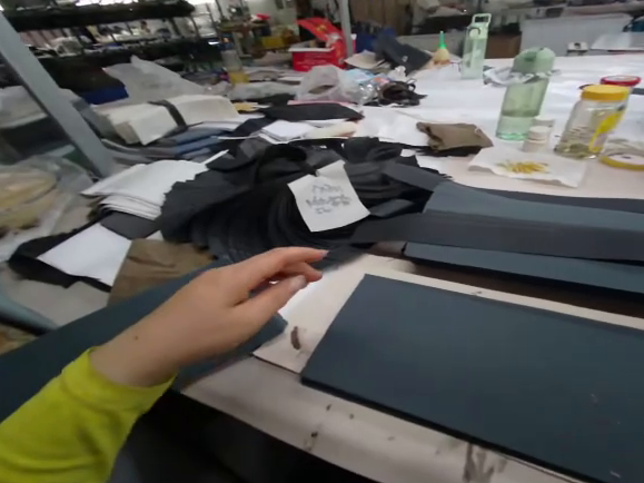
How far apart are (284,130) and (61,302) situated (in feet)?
1.85

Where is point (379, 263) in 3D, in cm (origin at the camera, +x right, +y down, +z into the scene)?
(6.8, 3.3, 39.7)

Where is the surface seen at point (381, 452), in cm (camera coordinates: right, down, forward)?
(4.2, 19.0, 24.3)

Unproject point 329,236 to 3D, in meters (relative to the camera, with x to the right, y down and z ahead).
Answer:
(0.011, -0.009, 0.430)

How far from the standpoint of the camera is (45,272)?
0.48 metres

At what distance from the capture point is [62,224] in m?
0.57

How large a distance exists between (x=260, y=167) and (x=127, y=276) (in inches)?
10.07

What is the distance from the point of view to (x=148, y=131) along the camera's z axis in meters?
0.77

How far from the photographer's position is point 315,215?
0.43 meters

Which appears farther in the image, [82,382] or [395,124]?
[395,124]

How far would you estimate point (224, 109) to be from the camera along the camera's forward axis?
77.7cm

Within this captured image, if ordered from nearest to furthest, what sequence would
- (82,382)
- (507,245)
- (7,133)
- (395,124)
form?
(82,382) < (507,245) < (395,124) < (7,133)

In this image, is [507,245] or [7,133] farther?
[7,133]

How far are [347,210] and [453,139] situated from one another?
0.37 metres

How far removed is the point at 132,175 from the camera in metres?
0.62

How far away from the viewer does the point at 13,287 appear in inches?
18.36

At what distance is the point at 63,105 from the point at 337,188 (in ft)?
1.67

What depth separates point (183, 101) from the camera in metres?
0.78

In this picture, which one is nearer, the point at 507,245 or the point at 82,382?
the point at 82,382

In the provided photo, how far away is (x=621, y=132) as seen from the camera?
0.63 metres

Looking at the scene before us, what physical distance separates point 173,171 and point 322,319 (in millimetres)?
444

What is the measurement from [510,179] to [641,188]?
6.82 inches

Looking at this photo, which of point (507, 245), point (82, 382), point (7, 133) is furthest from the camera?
point (7, 133)
